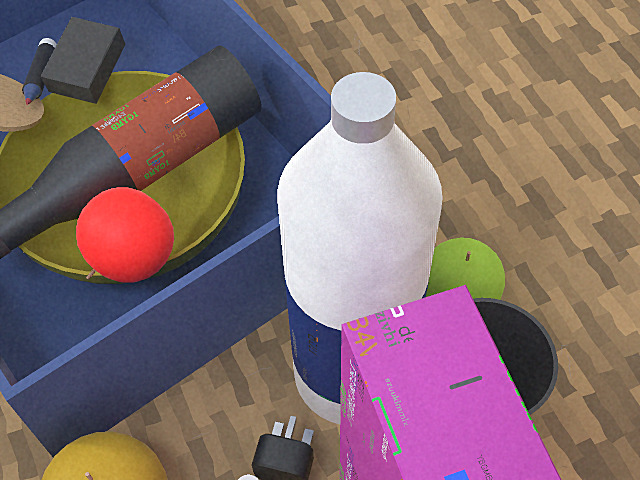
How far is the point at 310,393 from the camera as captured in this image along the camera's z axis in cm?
63.9

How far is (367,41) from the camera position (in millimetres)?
858

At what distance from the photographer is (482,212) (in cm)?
75.5

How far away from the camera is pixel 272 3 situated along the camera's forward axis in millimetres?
887

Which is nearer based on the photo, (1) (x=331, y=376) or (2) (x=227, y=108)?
(1) (x=331, y=376)

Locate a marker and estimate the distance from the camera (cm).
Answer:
(37, 69), 74.1 cm

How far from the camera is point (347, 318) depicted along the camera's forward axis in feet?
1.69

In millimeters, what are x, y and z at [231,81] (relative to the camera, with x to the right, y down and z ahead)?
(-66, -118, 676)

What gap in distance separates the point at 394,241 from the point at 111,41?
0.38m

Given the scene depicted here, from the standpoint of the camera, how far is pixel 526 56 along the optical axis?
2.774 ft

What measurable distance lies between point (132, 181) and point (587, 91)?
422mm

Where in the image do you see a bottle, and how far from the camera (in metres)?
(352,230), 0.452 metres

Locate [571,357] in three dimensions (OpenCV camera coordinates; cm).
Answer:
(19.0, 8.9, 68.5)

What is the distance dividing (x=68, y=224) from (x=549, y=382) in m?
0.40

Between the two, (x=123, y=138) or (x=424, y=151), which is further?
(x=424, y=151)

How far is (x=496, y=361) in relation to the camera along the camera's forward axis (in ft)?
1.23

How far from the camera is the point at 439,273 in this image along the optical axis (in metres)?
0.67

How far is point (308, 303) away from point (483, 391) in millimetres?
170

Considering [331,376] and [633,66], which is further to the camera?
[633,66]
